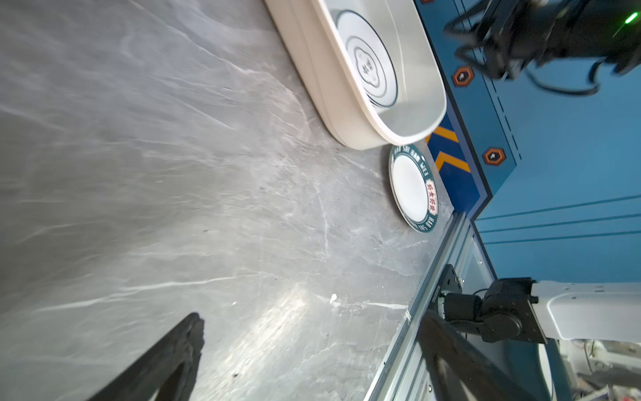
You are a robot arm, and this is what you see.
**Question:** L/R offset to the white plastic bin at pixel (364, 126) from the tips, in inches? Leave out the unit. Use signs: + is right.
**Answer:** 2.7

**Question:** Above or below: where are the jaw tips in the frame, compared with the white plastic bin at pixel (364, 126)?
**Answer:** below

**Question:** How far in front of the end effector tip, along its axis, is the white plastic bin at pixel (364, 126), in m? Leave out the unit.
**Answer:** 0.229

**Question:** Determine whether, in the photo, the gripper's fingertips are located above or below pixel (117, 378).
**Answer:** above

